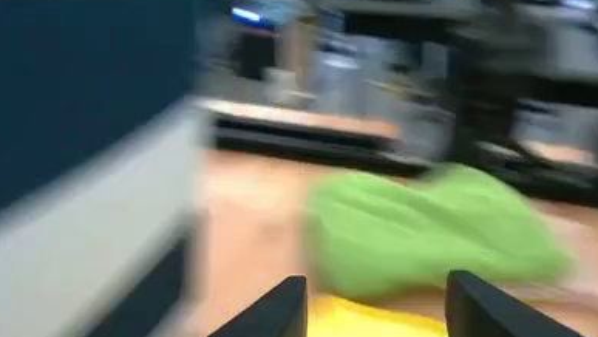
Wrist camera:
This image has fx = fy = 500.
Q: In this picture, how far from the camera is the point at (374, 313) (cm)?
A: 34.2 centimetres
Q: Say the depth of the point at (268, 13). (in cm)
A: 359.4 centimetres
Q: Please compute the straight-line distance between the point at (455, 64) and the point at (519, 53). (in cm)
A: 6.2 centimetres
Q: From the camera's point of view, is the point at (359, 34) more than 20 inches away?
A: yes
